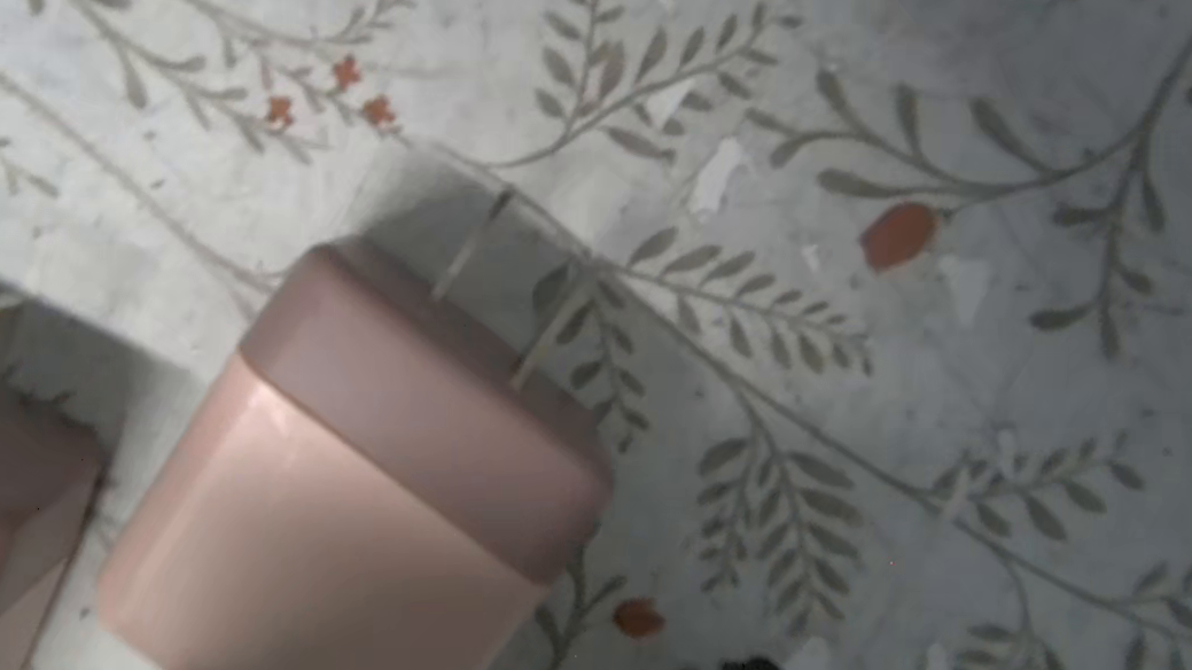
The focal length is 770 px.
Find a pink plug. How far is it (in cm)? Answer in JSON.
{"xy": [360, 527], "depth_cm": 8.1}
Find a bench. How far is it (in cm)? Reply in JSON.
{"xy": [967, 60], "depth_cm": 10.4}
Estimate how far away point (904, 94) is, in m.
0.104
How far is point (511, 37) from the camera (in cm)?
10.4
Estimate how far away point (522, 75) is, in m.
0.104
